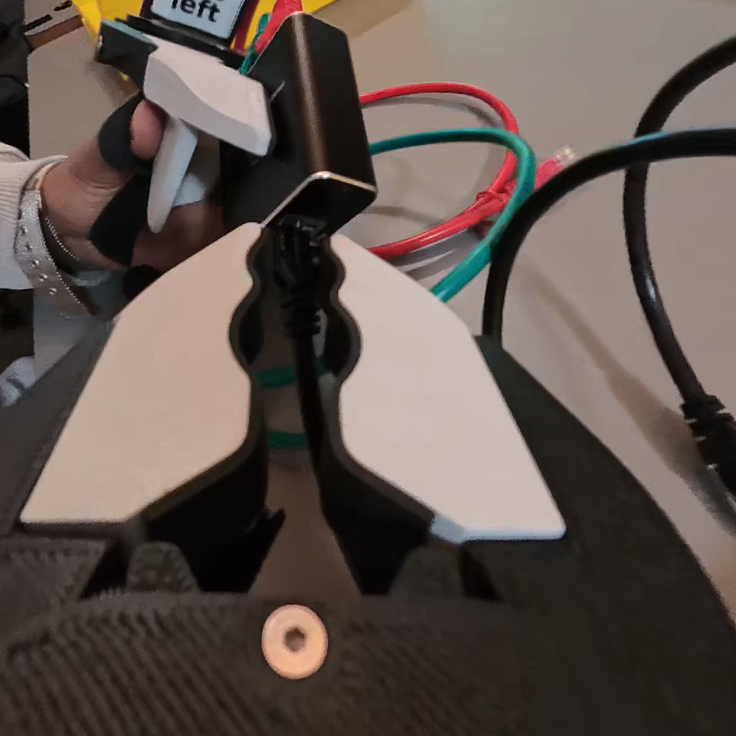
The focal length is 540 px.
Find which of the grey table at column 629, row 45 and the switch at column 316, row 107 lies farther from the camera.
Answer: The grey table is farther.
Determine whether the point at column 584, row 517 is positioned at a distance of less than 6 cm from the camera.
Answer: no
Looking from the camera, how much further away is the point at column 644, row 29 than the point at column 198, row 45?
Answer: The point at column 644, row 29 is 12 cm farther back.
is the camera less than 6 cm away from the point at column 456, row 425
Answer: no
